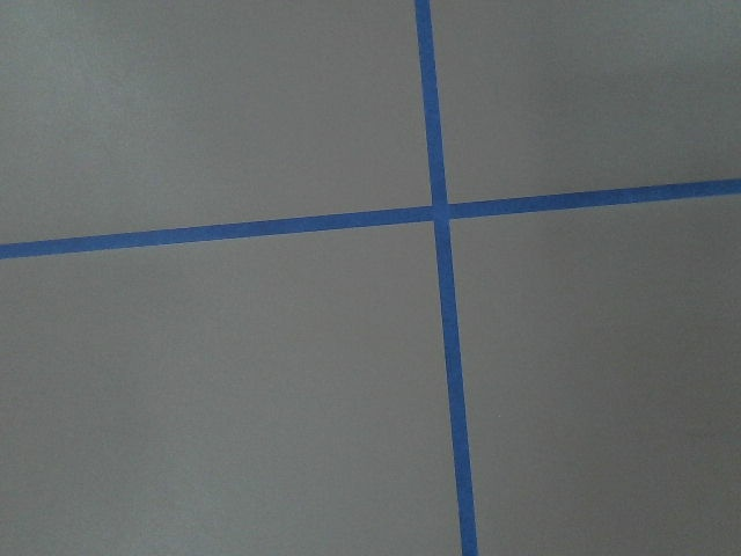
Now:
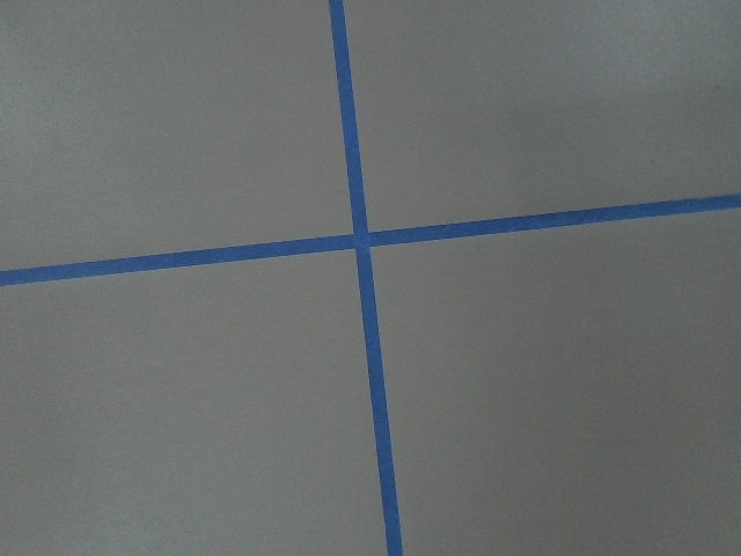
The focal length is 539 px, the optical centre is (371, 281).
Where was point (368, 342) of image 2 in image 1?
[445, 319]
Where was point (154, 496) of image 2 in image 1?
[222, 470]
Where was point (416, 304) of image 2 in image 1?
[496, 280]
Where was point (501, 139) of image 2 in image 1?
[593, 106]
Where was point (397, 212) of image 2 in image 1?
[479, 183]
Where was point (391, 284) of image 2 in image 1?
[471, 259]
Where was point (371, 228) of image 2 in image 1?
[450, 200]
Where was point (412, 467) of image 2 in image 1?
[489, 452]
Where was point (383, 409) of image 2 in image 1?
[459, 390]
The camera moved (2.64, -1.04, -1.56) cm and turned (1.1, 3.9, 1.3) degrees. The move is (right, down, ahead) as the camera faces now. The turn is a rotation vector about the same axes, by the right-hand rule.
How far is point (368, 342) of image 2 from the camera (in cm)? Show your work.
Same point in image 1: (445, 319)
Lens distortion: small
Corrected for the turn = (445, 319) rotated by (-1.1, -3.9, -1.3) degrees = (409, 328)
Disparity in x = 409 - 368 = 41 px
Pixels from centre = 409 - 371 = 38 px
Depth = (focal length * move right - pixels from centre * move ahead) / disparity = (539 * 2.64 - 38 * (-1.56)) / 41 = (1422.96 - (-59.28)) / 41 = 1482.24 / 41 = 36.2 cm
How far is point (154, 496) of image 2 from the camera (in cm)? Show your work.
Same point in image 1: (222, 470)
Lens distortion: small
Corrected for the turn = (222, 470) rotated by (-1.1, -3.9, -1.3) degrees = (185, 490)
Disparity in x = 185 - 154 = 31 px
Pixels from centre = 185 - 371 = -186 px
Depth = (focal length * move right - pixels from centre * move ahead) / disparity = (539 * 2.64 - (-186) * (-1.56)) / 31 = (1422.96 - 290.16) / 31 = 1132.8 / 31 = 36.5 cm
